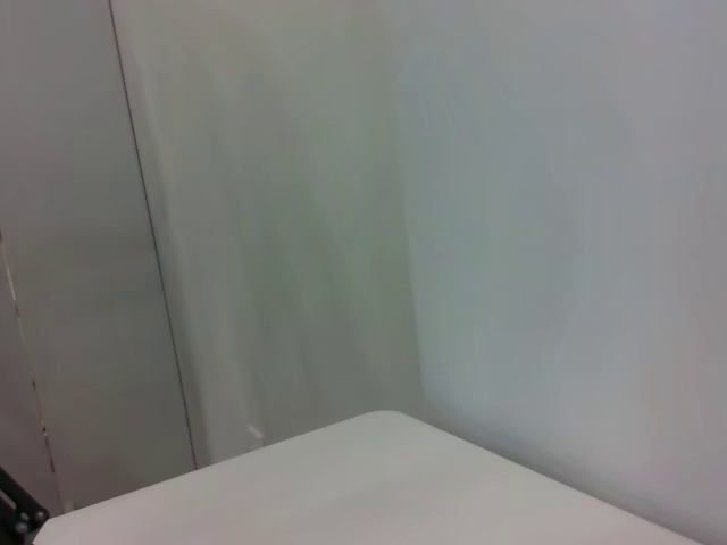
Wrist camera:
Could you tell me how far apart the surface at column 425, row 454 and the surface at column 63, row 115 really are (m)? Around 0.998 m.
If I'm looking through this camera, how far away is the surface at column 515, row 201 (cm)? That's 59.7 cm.
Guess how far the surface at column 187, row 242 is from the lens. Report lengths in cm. That's 126.5 cm.
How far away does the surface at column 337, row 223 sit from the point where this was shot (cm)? 85.8 cm or so.
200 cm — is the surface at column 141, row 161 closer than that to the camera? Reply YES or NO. YES
